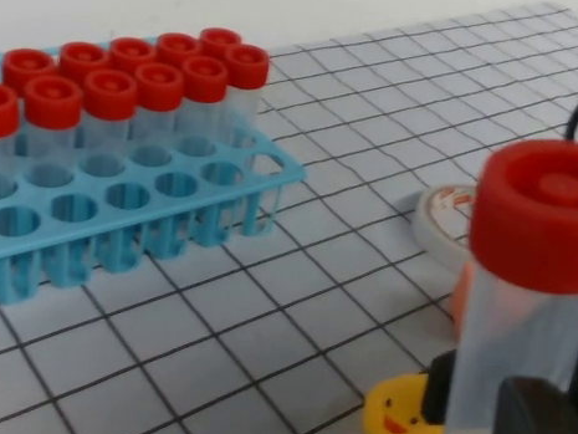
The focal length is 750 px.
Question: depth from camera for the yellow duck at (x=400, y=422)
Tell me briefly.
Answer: Looking through the camera, the yellow duck at (x=400, y=422) is about 383 mm away.

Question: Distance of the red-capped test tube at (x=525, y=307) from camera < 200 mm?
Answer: Yep

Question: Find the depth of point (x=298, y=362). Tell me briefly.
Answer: The depth of point (x=298, y=362) is 439 mm.

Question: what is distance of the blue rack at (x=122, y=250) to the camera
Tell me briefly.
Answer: In camera coordinates, the blue rack at (x=122, y=250) has a depth of 459 mm.

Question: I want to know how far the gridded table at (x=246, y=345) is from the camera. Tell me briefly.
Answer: The camera is separated from the gridded table at (x=246, y=345) by 442 mm.

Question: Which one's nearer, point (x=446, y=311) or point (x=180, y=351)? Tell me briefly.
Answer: Depth-wise, of point (x=446, y=311) and point (x=180, y=351), the nearer is point (x=180, y=351).

